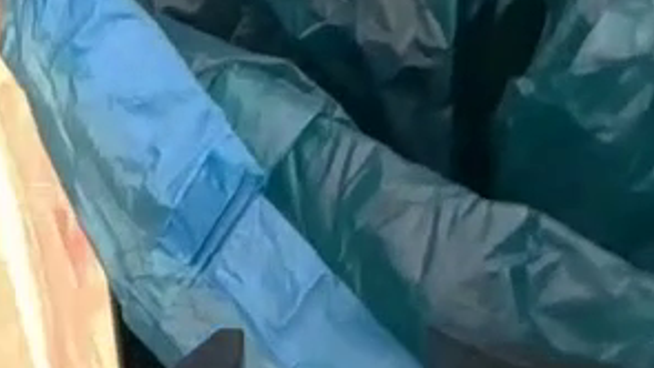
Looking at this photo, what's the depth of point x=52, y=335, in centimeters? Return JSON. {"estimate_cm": 43.9}
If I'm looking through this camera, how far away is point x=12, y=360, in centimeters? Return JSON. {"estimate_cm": 43.9}
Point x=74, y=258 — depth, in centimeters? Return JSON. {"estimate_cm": 46.2}
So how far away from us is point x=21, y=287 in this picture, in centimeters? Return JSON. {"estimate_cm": 46.2}
